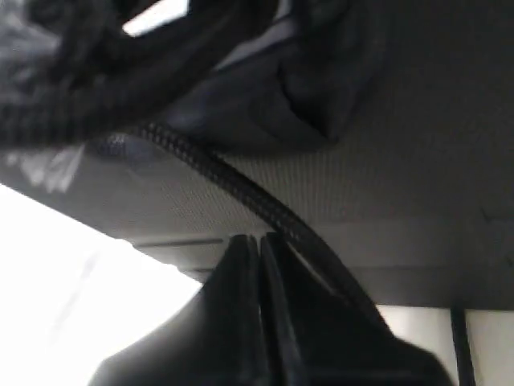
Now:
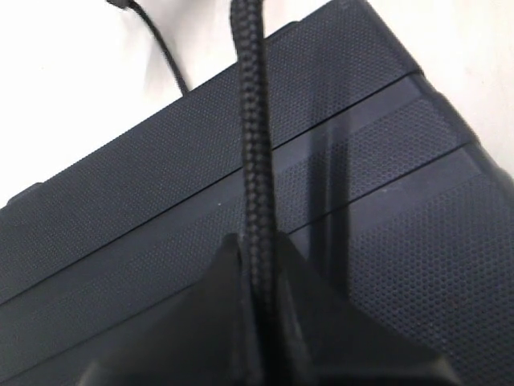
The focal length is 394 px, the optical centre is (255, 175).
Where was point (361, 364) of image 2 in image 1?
on the gripper
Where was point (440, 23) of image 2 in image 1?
out of view
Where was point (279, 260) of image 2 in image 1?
on the gripper
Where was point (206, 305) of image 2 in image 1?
on the gripper
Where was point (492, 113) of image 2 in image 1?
out of view
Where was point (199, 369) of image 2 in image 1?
on the gripper
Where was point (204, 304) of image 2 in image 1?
on the gripper
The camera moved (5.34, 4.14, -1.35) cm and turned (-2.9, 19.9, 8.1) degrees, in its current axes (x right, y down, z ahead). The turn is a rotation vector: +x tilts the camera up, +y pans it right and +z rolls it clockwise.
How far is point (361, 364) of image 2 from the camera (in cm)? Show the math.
In image 1: it moves with the camera, so can't triangulate
Depth ≈ 5.2 cm
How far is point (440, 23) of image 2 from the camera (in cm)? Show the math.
In image 1: out of view, so can't triangulate
Depth ≈ 22.1 cm
